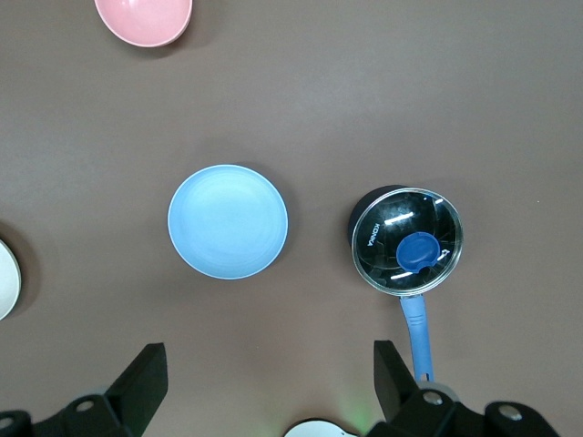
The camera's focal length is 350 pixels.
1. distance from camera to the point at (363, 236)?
It's about 52.9 cm away.
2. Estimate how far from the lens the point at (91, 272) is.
Close to 62.0 cm.
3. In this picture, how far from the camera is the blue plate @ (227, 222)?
Around 61.6 cm.
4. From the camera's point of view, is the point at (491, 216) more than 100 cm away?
No
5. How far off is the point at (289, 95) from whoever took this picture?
57.0 cm from the camera.
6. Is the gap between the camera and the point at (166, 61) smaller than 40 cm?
No
